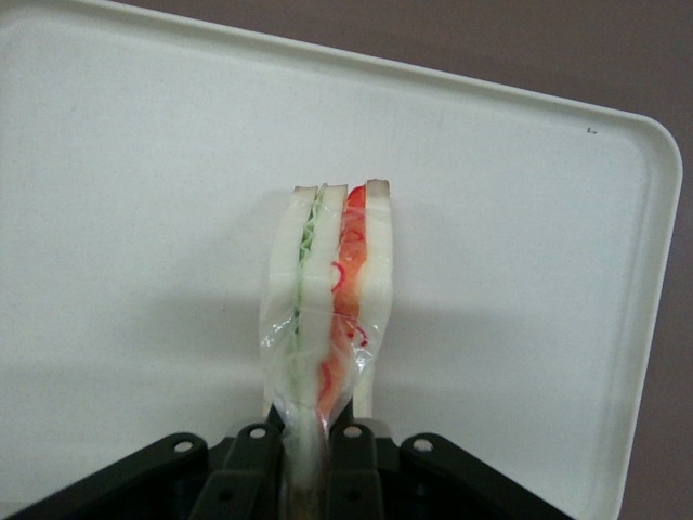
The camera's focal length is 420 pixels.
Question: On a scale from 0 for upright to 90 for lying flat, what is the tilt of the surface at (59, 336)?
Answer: Around 90 degrees.

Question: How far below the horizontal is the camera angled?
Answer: Around 81 degrees.

